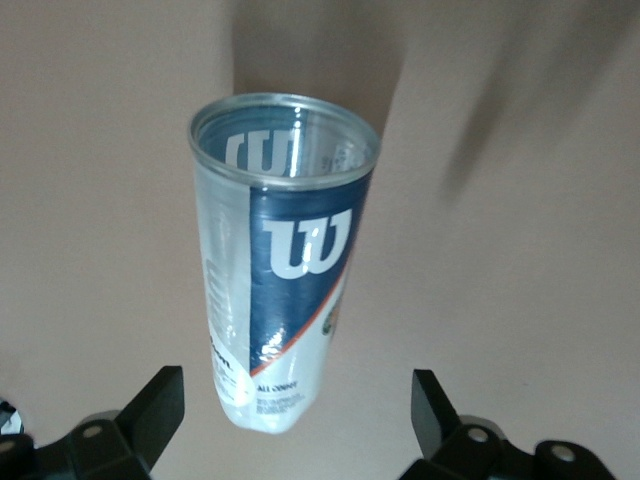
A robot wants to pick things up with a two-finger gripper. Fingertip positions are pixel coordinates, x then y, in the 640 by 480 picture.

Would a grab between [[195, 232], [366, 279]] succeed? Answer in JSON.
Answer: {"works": true}

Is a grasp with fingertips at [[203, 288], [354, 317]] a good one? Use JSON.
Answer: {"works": true}

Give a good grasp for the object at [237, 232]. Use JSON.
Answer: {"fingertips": [[201, 284], [357, 310]]}

